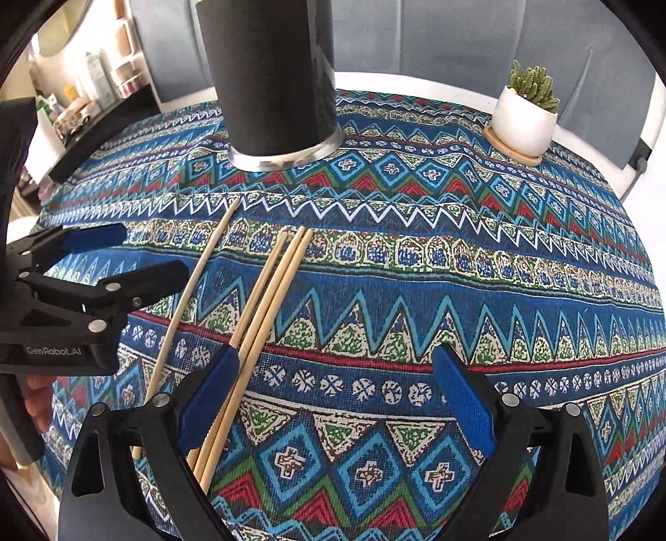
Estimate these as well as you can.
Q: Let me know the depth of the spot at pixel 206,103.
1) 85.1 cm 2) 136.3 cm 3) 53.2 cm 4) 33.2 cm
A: 4) 33.2 cm
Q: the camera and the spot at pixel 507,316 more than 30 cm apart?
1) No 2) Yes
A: 1) No
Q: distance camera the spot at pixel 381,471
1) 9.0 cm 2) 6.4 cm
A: 1) 9.0 cm
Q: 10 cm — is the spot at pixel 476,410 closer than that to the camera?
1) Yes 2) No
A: 1) Yes
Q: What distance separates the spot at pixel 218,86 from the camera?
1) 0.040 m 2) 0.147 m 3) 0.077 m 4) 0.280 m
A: 2) 0.147 m
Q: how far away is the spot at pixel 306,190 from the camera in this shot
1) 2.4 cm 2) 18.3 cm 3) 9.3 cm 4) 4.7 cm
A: 2) 18.3 cm
